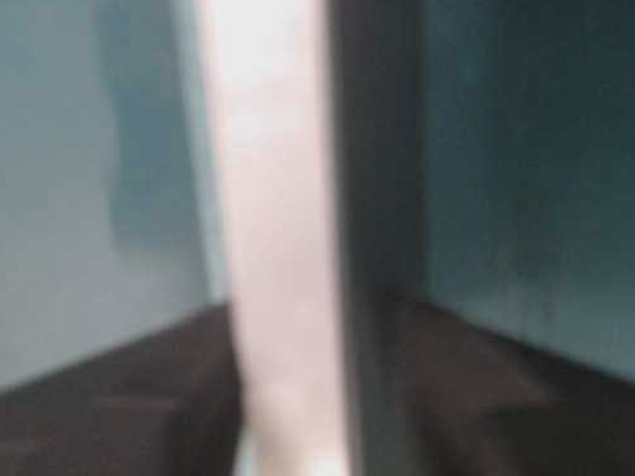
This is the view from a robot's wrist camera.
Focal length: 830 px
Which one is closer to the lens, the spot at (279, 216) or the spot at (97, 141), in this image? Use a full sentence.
Between the spot at (279, 216) and the spot at (97, 141), the one that comes first in depth is the spot at (279, 216).
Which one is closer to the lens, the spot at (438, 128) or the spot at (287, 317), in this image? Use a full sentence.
Between the spot at (438, 128) and the spot at (287, 317), the one that comes first in depth is the spot at (287, 317).
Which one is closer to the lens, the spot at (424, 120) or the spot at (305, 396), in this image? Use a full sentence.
Between the spot at (424, 120) and the spot at (305, 396), the one that comes first in depth is the spot at (305, 396).
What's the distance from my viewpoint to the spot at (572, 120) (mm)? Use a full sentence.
From the lens, the spot at (572, 120) is about 151 mm away.
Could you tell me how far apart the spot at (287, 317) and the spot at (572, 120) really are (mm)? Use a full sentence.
The vector from the spot at (287, 317) to the spot at (572, 120) has a length of 69 mm.
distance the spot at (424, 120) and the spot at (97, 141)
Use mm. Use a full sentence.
In the real scene, the spot at (424, 120) and the spot at (97, 141) are separated by 61 mm, point to point.
